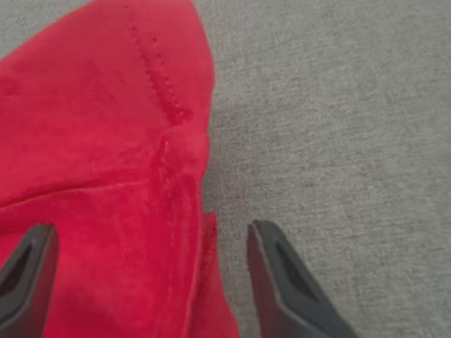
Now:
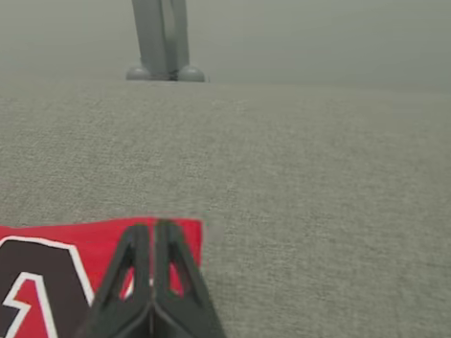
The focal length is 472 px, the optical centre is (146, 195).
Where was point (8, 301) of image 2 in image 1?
moved
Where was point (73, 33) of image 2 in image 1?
out of view
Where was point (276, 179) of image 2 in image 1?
hidden
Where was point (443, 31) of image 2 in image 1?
out of view
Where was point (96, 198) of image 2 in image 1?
out of view
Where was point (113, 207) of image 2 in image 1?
out of view
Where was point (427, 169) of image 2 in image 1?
out of view
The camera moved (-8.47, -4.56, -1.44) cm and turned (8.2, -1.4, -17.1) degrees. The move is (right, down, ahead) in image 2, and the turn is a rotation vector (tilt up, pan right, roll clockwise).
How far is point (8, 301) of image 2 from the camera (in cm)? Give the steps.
Same point in image 1: it moved, so can't triangulate
Depth by eye ≈ 15.8 cm
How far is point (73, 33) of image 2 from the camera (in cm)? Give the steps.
Same point in image 1: out of view, so can't triangulate
Depth by eye ≈ 69.2 cm
